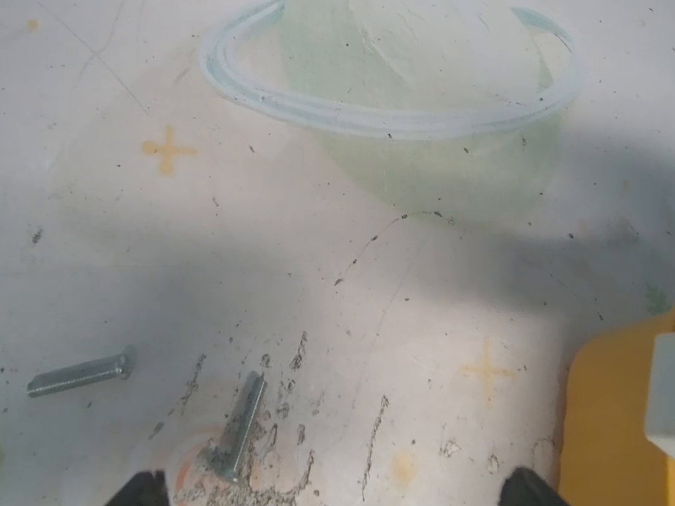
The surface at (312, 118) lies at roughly 0.227 meters from the camera.
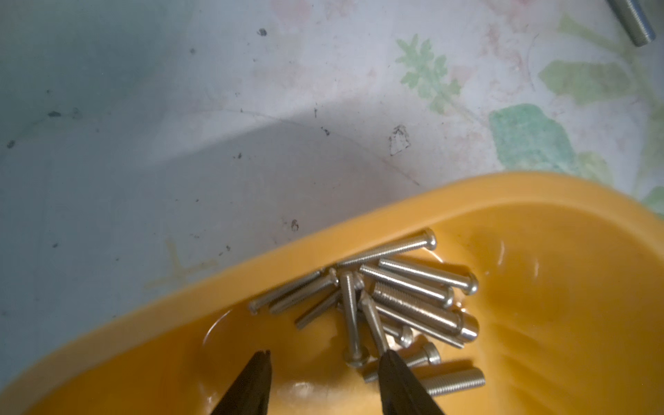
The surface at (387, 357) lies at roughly 0.086 meters from the camera.
